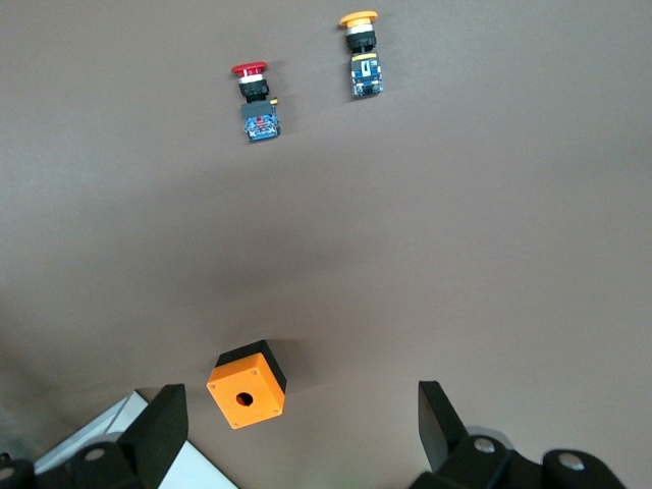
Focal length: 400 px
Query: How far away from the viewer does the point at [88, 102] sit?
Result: 43.9 centimetres.
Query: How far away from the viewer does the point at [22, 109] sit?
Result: 44.3 centimetres.
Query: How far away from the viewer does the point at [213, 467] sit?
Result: 61.0 centimetres.
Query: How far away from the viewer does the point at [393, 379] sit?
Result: 55.8 centimetres.
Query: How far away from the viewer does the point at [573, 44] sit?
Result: 41.5 centimetres.
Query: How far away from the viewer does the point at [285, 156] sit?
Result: 45.7 centimetres.
